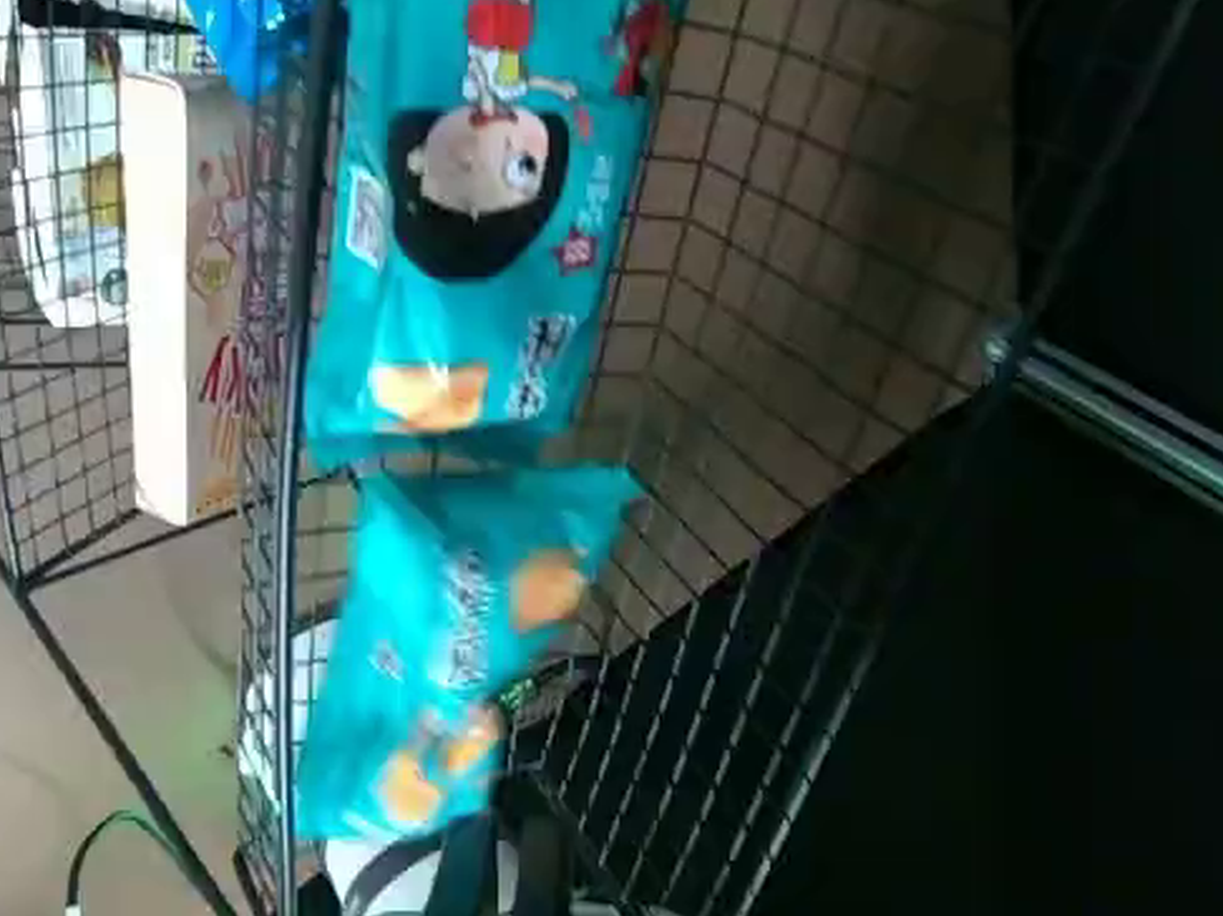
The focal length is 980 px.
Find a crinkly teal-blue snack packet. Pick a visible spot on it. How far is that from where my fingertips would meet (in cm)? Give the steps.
Where the fingertips would meet: at (518, 864), depth ≈ 15.6 cm
Crinkly teal-blue snack packet: at (509, 39), depth ≈ 13.8 cm
Forward = object depth - fingertip depth = 13.8 - 15.6 = -1.8 cm
Right of the fingertips ≈ 0.0 cm
Down from the fingertips ≈ -12.4 cm
Straight-line distance = √(forward² + right² + down²) = √((-1.8)² + 0.0² + (-12.4)²) = 12.5 cm
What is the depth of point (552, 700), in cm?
84.2
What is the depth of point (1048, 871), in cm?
67.6
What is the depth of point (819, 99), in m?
0.650
